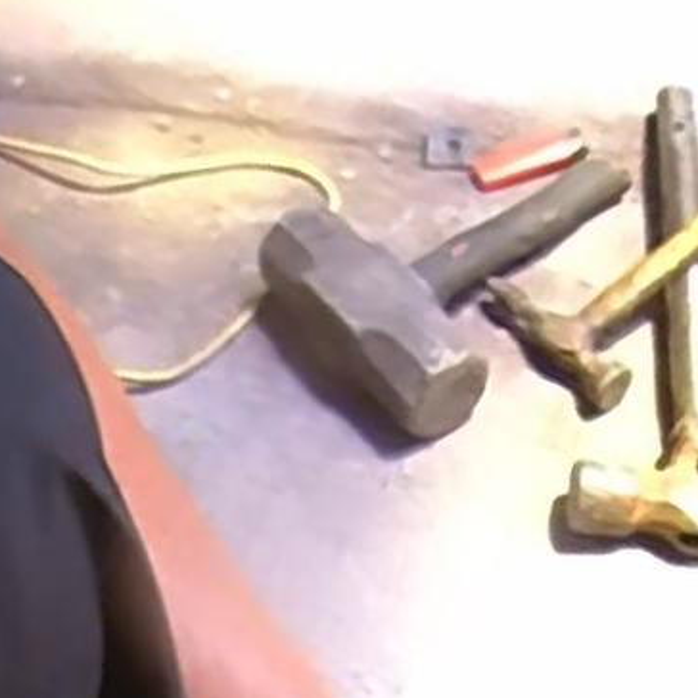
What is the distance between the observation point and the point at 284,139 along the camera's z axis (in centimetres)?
95.6

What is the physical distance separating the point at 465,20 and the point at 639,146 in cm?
34.4

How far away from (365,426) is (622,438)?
14.6 cm

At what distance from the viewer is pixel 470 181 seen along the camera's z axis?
0.93 metres

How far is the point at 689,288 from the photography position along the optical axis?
81.9cm

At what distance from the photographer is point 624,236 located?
89.7 centimetres

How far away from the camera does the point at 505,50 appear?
123.5cm

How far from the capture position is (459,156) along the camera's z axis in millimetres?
942

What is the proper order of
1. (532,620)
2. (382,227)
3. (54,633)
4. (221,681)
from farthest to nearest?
1. (382,227)
2. (532,620)
3. (221,681)
4. (54,633)

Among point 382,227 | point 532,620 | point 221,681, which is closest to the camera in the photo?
point 221,681

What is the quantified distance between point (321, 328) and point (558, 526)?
0.18 metres

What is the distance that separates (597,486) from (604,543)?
0.04m

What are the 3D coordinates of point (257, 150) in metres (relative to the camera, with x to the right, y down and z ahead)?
(-0.063, -0.138, 0.963)

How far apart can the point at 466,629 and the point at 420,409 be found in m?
0.12

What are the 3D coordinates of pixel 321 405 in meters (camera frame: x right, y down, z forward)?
(-0.016, 0.033, 0.810)

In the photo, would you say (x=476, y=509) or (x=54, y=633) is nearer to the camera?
(x=54, y=633)

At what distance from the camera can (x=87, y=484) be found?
0.730 feet

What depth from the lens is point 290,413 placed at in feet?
2.63

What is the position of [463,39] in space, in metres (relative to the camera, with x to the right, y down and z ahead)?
(0.101, -0.275, 1.227)

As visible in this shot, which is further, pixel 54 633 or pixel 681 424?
pixel 681 424

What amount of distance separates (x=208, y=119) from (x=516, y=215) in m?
0.25

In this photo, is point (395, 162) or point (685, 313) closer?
point (685, 313)

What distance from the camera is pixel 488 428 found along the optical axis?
2.619 ft
